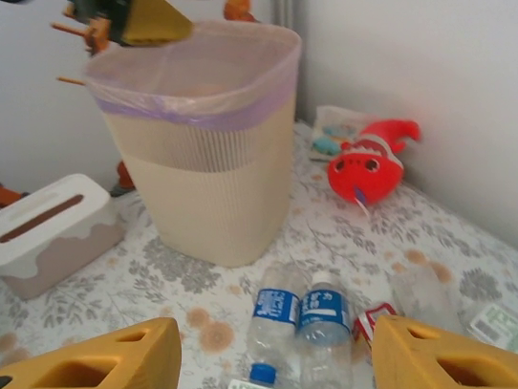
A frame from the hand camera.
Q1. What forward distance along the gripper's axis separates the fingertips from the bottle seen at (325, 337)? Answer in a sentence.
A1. Looking down the gripper's axis, the fingertips are behind the bottle seen at (325, 337) by 25.7 centimetres.

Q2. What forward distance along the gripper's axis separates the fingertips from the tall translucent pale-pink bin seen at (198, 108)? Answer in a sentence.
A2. Looking down the gripper's axis, the fingertips are behind the tall translucent pale-pink bin seen at (198, 108) by 32.8 centimetres.

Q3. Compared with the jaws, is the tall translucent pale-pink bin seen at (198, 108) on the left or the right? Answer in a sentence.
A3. The tall translucent pale-pink bin seen at (198, 108) is positioned to the gripper's left.

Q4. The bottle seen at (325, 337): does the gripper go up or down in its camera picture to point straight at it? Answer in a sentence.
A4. Going by the hand-eye camera, the hand must shift toward the bottle seen at (325, 337) down.

